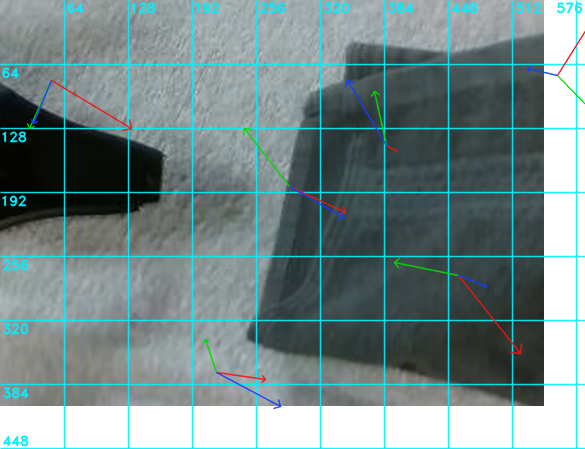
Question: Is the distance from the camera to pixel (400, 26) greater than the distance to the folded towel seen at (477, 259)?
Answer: Yep

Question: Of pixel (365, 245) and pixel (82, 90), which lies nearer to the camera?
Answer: pixel (365, 245)

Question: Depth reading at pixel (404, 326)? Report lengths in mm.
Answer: 368

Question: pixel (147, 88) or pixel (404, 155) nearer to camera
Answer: pixel (404, 155)

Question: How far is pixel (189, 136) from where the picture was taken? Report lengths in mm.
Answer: 503

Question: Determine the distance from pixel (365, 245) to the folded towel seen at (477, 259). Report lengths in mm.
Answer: 57

